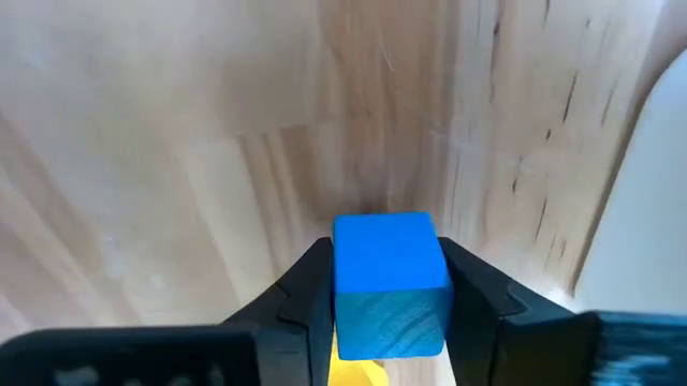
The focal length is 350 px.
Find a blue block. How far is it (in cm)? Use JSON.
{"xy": [392, 279], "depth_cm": 8.3}
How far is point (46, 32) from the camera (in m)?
0.076
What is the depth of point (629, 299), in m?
0.123
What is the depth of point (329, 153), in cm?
10.1
